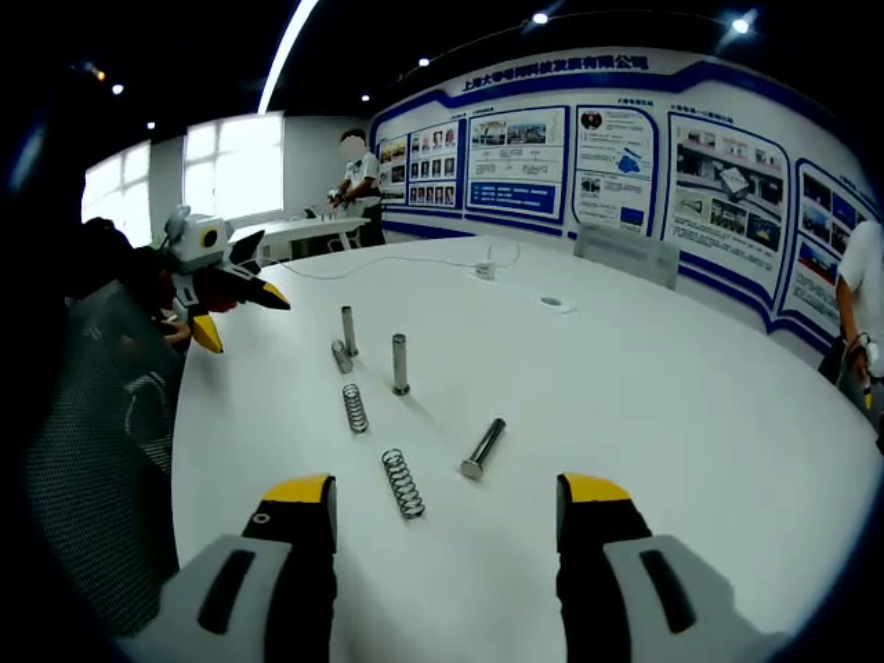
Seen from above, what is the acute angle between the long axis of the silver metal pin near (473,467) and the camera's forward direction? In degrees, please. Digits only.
33
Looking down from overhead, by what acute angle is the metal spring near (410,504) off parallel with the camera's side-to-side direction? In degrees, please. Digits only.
68
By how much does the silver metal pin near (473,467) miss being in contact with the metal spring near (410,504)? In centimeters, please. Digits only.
3.2
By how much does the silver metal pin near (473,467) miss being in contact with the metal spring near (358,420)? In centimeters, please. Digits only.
8.5
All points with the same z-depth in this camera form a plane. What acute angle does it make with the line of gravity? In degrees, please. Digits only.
27
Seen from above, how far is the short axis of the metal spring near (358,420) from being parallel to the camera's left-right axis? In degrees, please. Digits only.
25
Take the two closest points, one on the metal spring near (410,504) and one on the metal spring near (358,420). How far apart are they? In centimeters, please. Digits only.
3.1
